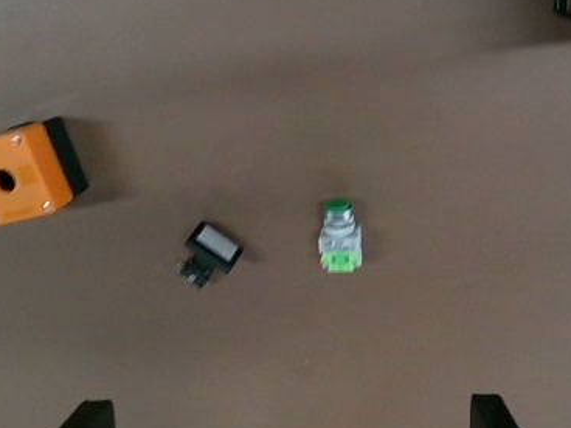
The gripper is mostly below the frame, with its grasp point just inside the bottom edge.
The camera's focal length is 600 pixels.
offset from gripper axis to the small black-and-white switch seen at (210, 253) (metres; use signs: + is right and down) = (-0.11, 0.04)
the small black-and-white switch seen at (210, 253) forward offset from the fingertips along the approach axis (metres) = 0.40
